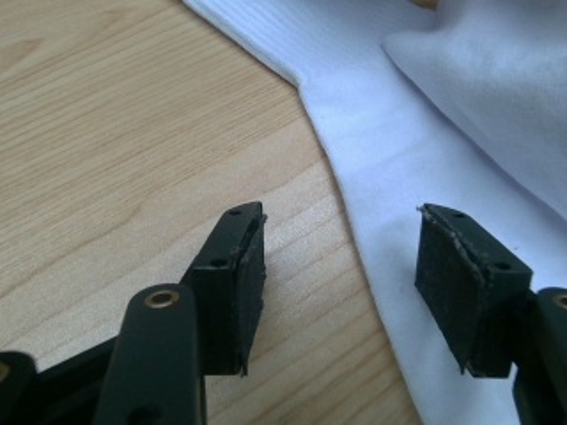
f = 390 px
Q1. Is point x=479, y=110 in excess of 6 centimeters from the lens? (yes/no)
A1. Yes

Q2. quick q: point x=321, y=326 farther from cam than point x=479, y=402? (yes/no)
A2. Yes

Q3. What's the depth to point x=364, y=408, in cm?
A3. 9.3 centimeters

